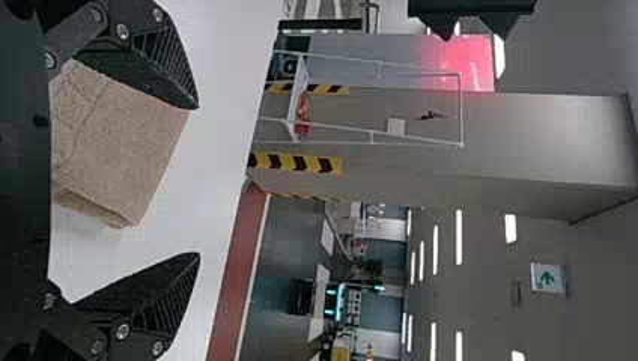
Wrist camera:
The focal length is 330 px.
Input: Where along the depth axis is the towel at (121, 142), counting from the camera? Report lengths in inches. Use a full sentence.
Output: In this image, the depth of the towel at (121, 142) is roughly 11.9 in.
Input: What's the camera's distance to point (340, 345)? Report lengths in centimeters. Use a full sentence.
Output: Point (340, 345) appears at a camera distance of 805.6 cm.
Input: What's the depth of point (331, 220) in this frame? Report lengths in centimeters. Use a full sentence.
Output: Along the camera's viewing axis, point (331, 220) is 754.4 cm out.
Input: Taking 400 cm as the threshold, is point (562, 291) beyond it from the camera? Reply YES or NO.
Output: NO
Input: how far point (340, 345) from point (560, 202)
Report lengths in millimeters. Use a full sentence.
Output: Point (340, 345) and point (560, 202) sit about 7052 mm from each other.
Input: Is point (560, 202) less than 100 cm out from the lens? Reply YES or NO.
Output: NO
